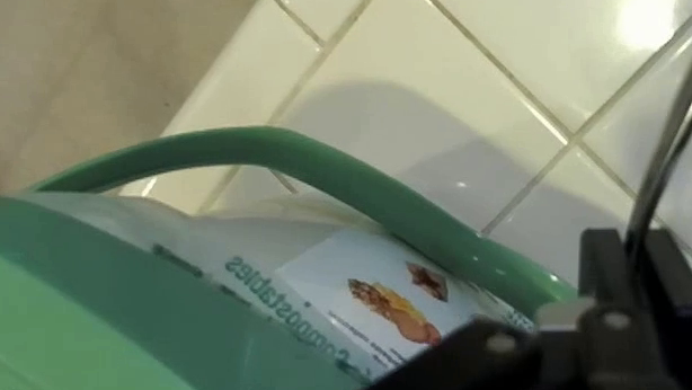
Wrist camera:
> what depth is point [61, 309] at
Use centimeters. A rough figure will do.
18 centimeters
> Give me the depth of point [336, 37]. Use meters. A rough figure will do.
0.37 meters
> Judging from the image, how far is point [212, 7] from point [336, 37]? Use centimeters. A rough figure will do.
120 centimeters
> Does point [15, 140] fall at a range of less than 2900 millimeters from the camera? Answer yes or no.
Yes
